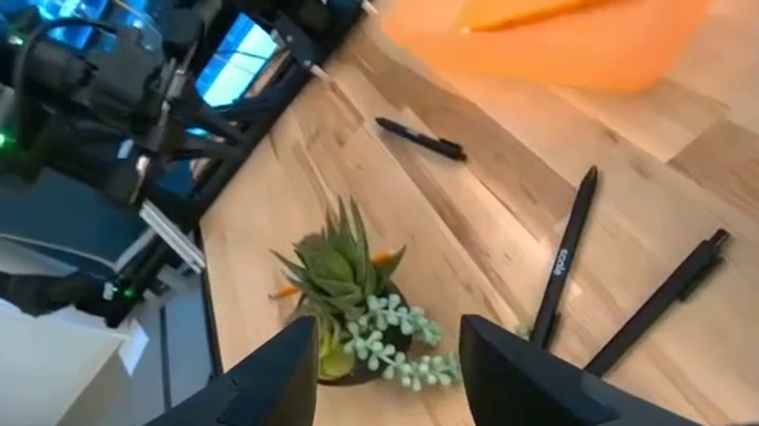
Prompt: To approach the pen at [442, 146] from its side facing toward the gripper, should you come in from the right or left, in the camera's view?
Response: left

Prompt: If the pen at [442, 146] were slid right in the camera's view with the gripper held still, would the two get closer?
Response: no

